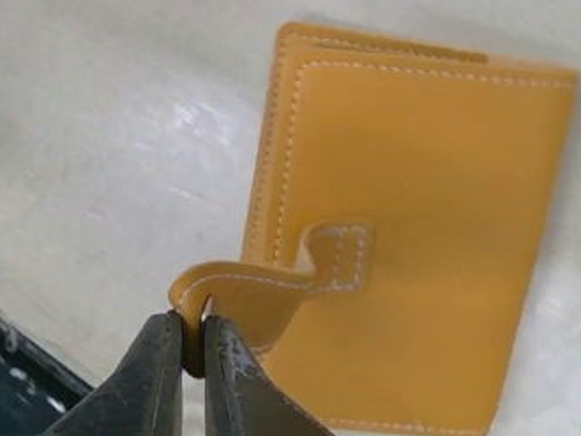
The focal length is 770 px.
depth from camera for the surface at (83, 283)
27.8 cm
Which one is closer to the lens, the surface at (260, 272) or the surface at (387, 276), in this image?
the surface at (260, 272)
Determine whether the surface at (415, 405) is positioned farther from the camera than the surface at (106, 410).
yes
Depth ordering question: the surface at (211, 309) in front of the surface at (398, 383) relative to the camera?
yes
